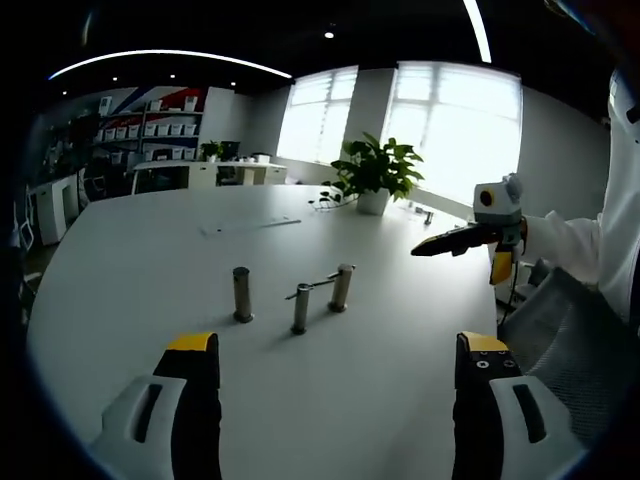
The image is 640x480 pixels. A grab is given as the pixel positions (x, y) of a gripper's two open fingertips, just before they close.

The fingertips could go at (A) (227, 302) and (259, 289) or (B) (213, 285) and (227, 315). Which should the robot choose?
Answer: A

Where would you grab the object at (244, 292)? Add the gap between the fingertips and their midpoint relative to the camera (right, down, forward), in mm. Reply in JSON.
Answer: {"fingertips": [[224, 294], [259, 294]], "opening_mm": 40, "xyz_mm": [-104, 57, 219]}

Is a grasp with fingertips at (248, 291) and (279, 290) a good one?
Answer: No

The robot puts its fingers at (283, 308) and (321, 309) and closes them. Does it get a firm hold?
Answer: Yes

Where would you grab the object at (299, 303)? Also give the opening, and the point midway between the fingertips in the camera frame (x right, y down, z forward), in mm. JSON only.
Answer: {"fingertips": [[294, 297], [310, 320]], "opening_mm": 41, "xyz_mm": [-35, 71, 225]}

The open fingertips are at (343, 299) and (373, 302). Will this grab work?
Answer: No

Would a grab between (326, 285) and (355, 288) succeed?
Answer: Yes

